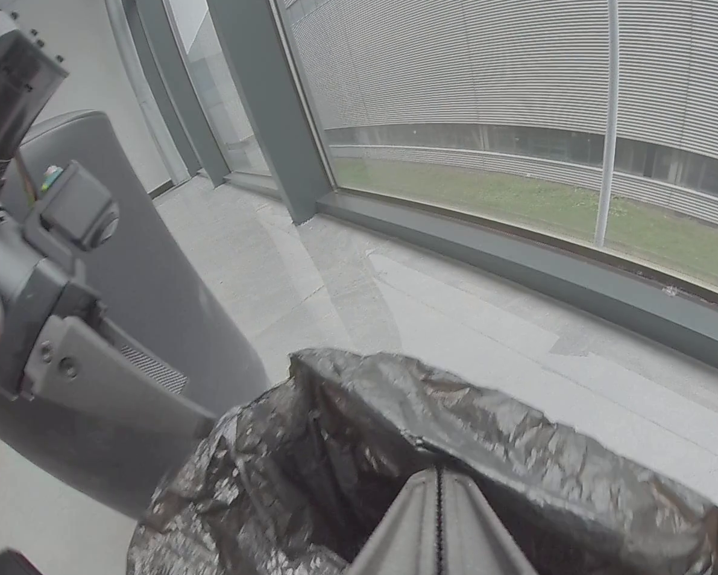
what's the real distance the spot at pixel [262, 338] to the spot at pixel [223, 221]
[A] 1306 millimetres
[B] 806 millimetres
[C] 2115 millimetres
[B] 806 millimetres
Looking at this photo, what's the depth of the spot at pixel [451, 155]?
[A] 360 millimetres
[B] 550 millimetres
[B] 550 millimetres
Measure the straight-line distance from the spot at pixel [696, 463] to the spot at pixel [298, 190].
[A] 971 millimetres
[B] 554 millimetres
[A] 971 millimetres
Would you say the spot at pixel [638, 317] lies more than 200 millimetres from where the camera is?
[A] Yes
[B] No
[A] Yes
